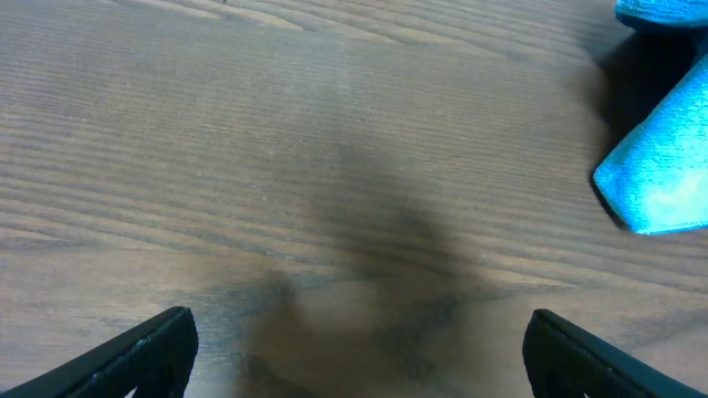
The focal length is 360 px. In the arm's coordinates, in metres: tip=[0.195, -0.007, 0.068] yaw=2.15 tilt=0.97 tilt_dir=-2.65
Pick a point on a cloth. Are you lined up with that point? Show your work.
Cloth: at (649, 177)
Where the gripper would land, going straight down: (332, 357)
Offset right in the image ≈ 0.173 m
Offset up in the image ≈ 0.092 m
Image right, in the arm's axes = (cos(yaw), sin(yaw)) = (cos(2.15), sin(2.15)) = (-0.547, 0.837)
Image up, in the arm's axes = (-sin(yaw), cos(yaw)) = (-0.837, -0.547)
Move = offset right · image right + offset up · image up = 0.173 · (-0.547, 0.837) + 0.092 · (-0.837, -0.547) = (-0.172, 0.094) m
New position = tip + move = (0.195, -0.007) + (-0.172, 0.094) = (0.023, 0.087) m
Length of the move = √((-0.172)² + 0.094²) = 0.196 m
Lined up (within 0.02 m)? 0.196 ≥ 0.02, so no
